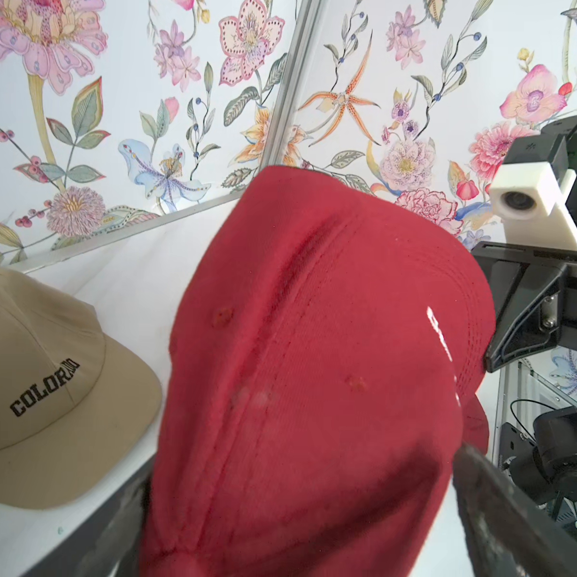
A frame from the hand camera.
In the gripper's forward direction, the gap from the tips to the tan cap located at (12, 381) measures 16.2 centimetres.
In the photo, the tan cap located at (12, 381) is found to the left of the gripper.
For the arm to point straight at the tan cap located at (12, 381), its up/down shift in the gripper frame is 12.1 centimetres down.
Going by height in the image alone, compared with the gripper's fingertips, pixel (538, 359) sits higher.
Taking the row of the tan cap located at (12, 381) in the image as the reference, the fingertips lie below it.
